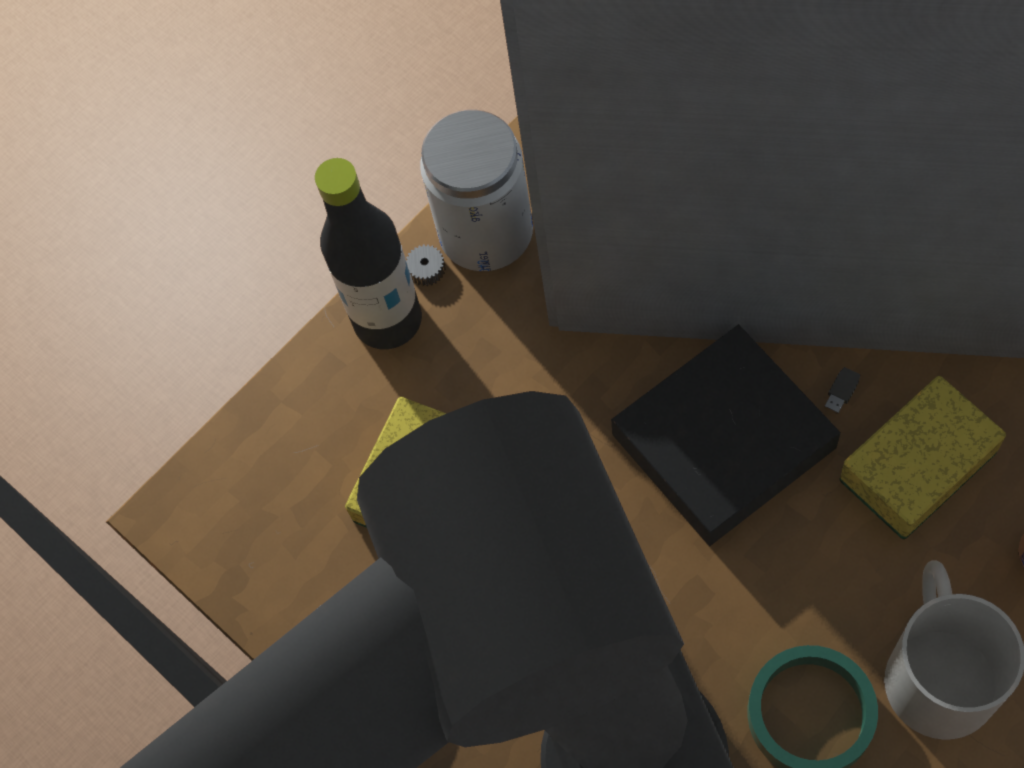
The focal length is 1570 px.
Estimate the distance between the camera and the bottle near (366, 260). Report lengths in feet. About 3.9 feet
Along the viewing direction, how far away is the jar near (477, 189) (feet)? About 4.0 feet
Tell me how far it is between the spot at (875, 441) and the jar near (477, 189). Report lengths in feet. About 1.2 feet
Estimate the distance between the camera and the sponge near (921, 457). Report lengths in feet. About 3.9 feet
